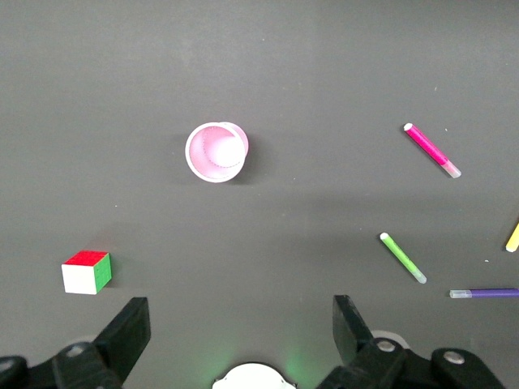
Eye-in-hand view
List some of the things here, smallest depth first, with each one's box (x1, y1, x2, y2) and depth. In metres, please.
pink marker: [404, 123, 461, 178], 0.529 m
pink cup: [186, 122, 248, 182], 0.551 m
colored cube: [62, 250, 111, 294], 0.573 m
green marker: [380, 233, 427, 284], 0.580 m
purple marker: [449, 289, 519, 298], 0.605 m

